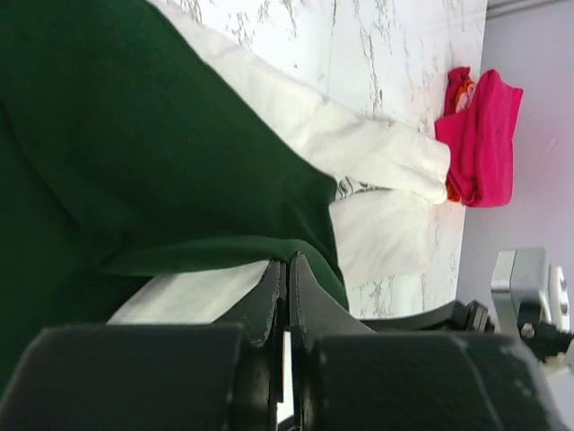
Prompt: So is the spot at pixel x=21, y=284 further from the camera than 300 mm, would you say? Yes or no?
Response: No.

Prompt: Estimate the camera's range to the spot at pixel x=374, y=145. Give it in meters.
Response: Approximately 0.403 m.

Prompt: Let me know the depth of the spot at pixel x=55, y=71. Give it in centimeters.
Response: Approximately 18.9 cm.

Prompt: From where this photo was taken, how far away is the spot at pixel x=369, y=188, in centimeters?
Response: Approximately 44.9 cm.

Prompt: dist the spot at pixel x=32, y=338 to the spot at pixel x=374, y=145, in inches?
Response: Approximately 13.8 in.

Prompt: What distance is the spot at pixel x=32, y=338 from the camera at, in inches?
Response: Approximately 7.6 in.

